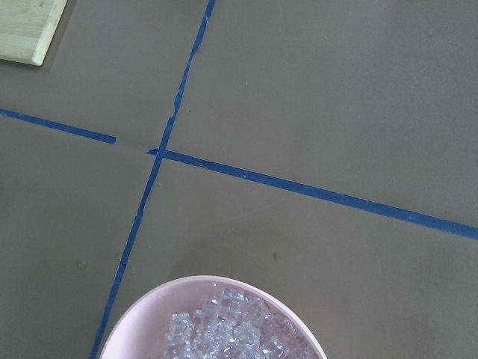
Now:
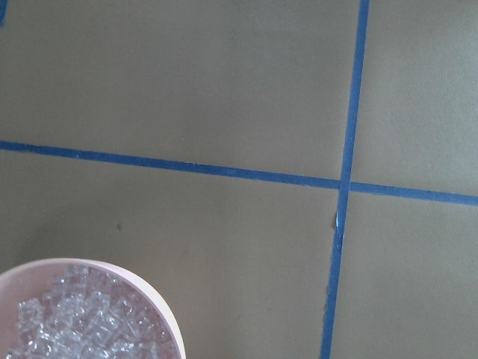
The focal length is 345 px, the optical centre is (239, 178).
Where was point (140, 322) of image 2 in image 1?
out of view
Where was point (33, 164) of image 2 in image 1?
[203, 179]
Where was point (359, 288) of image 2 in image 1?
out of view
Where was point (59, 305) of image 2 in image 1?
[209, 327]
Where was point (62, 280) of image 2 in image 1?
[214, 301]
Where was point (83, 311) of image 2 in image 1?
[232, 340]
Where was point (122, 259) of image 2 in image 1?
[273, 292]
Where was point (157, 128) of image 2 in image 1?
[331, 157]
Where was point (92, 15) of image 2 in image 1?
[278, 42]
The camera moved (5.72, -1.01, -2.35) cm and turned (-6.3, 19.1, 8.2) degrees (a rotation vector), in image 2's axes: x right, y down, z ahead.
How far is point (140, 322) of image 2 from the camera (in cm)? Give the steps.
Same point in image 1: out of view, so can't triangulate
Estimated depth ≈ 32.6 cm
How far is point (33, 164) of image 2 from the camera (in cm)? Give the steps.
Same point in image 1: (203, 179)
Lens distortion: small
With the camera's turn undone = (203, 179) rotated by (6.3, -19.1, -8.2) degrees = (75, 153)
Parallax in x = 75 − 33 = 42 px
Pixels from centre = 75 − 239 = -164 px
Depth = (focal length × move right − pixels from centre × move ahead) / parallax = (345 × 5.72 − (-164) × (-2.35)) / 42 = (1973.4 − 385.4) / 42 = 1588 / 42 = 37.8 cm
